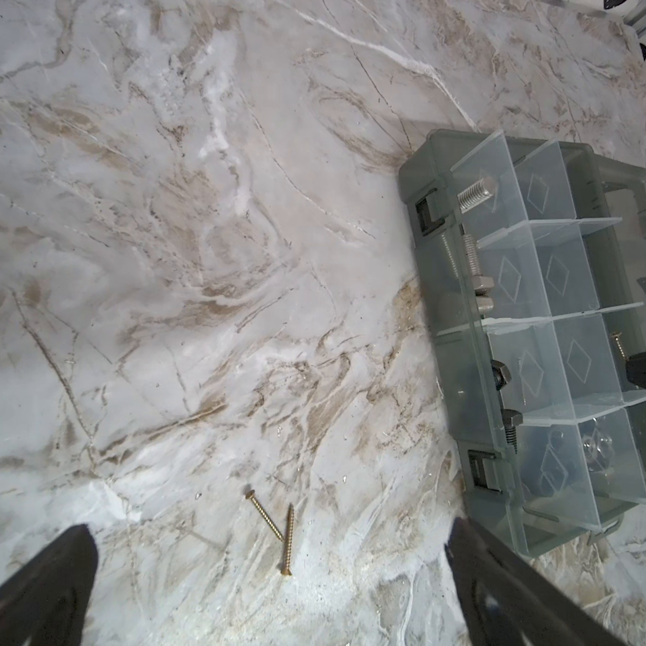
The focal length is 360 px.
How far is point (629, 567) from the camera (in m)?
0.348
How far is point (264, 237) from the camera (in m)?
0.268
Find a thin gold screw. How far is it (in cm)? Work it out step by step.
Position in the image: (251, 496)
Opposite edges: (248, 492), (279, 540)
Size in the image = √((279 - 248)² + (540 - 492)²) = 57 px
True size ≈ 3.6 cm
Depth = focal length · true size / size in the image = 360 · 3.6 / 57 = 22.7 cm
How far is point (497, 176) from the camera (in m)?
0.293
